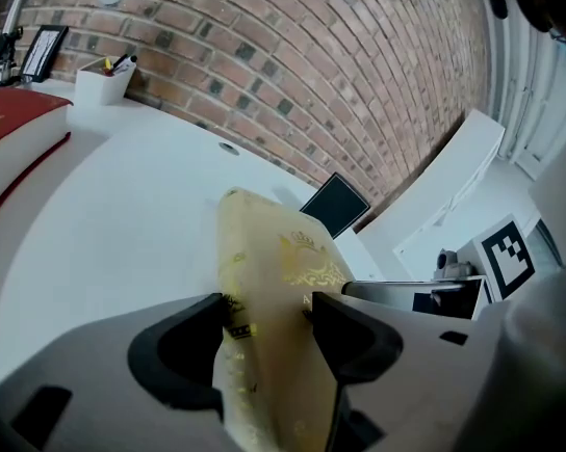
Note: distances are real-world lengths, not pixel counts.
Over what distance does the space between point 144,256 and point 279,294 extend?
4.31 inches

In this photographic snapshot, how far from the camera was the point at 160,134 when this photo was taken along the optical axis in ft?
0.69

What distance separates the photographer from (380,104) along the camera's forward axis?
17.94 inches

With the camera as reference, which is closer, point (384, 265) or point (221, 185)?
point (221, 185)

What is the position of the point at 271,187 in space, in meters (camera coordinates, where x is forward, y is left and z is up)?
(0.345, 0.026, 0.087)

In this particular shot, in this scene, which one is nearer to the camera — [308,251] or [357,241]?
[308,251]

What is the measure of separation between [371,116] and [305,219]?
0.62m

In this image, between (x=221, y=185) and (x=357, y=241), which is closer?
(x=221, y=185)

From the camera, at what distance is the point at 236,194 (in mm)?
127

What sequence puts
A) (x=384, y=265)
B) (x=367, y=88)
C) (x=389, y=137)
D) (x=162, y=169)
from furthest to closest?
(x=384, y=265), (x=389, y=137), (x=367, y=88), (x=162, y=169)

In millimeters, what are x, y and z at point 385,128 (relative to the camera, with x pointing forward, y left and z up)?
(550, -451, 413)

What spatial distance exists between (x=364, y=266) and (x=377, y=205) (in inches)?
31.66

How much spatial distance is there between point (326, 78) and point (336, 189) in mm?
382

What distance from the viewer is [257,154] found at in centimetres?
47.8

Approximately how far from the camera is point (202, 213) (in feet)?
0.55

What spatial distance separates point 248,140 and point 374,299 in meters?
0.49

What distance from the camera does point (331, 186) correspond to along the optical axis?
0.26 metres

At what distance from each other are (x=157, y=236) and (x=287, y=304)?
0.404 ft

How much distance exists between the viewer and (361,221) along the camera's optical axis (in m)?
1.09

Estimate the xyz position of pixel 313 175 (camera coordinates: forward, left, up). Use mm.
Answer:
(629, -129, 210)

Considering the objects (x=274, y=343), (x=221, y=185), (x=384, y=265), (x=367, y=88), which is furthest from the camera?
(x=384, y=265)

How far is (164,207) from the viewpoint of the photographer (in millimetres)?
138

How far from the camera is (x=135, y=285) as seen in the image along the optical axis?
8.1 centimetres
